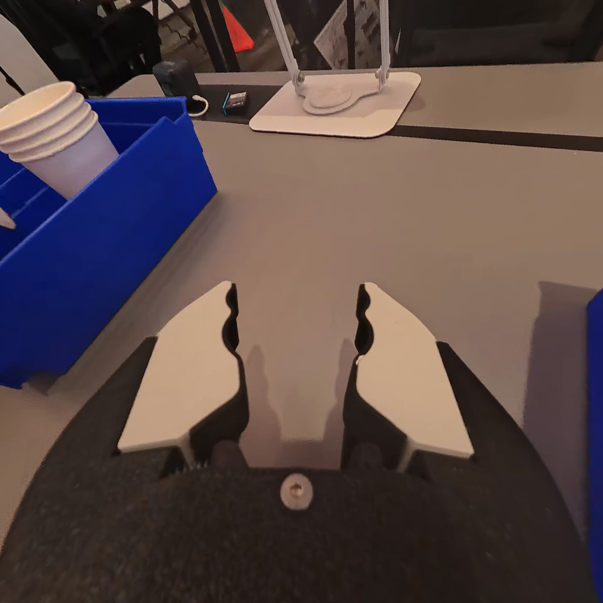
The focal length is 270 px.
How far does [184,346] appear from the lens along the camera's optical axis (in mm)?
86

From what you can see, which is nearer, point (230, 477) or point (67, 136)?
point (230, 477)

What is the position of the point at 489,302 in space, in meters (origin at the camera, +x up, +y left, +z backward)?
(-0.001, -0.141, -0.206)

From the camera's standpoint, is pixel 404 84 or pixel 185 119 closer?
pixel 185 119

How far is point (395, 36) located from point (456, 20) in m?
0.171

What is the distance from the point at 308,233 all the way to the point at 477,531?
0.862 feet

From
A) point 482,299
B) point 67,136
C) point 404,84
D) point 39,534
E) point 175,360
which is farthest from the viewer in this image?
point 404,84

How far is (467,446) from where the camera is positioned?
6.1 centimetres

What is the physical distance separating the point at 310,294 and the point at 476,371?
13.5 centimetres

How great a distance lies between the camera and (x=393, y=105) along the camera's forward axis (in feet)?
1.217

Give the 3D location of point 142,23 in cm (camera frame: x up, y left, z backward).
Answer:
(192.9, 110.7, -189.6)

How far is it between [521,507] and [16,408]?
0.359 metres

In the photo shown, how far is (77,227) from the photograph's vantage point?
0.217 meters

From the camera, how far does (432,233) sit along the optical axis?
0.250 meters

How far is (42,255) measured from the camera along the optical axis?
7.95 inches

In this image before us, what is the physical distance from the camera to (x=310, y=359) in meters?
0.211

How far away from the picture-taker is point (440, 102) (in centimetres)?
35.7

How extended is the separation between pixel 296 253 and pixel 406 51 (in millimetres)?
995

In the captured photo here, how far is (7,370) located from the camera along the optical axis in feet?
0.674

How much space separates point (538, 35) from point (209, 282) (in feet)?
3.445

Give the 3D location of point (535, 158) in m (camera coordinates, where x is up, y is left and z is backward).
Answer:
(0.141, -0.230, -0.273)

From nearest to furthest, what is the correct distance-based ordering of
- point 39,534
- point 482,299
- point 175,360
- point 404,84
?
point 39,534, point 175,360, point 482,299, point 404,84
